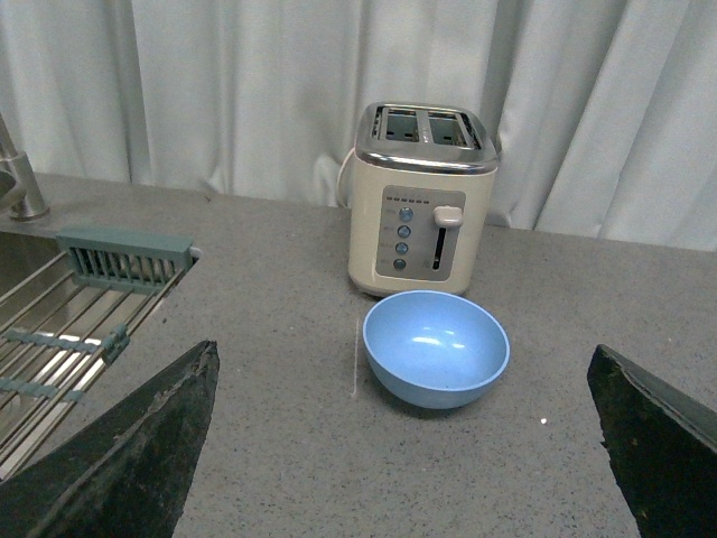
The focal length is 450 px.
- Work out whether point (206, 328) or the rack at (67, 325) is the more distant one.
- the rack at (67, 325)
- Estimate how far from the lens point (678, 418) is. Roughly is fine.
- 7 cm
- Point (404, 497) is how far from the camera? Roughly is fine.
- 34 cm
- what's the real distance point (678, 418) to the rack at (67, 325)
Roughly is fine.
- 66 cm
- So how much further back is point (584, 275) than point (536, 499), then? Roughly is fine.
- 28 cm
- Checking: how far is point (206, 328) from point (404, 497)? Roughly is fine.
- 27 cm
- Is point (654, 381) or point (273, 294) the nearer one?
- point (654, 381)
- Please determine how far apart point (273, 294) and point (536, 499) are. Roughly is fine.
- 35 cm
